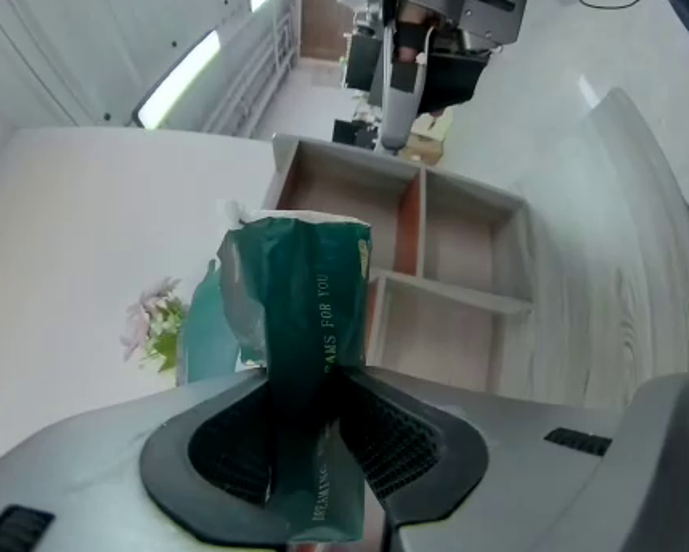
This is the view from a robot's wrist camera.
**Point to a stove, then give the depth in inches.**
Stove not found.

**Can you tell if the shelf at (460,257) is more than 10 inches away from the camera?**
Yep.

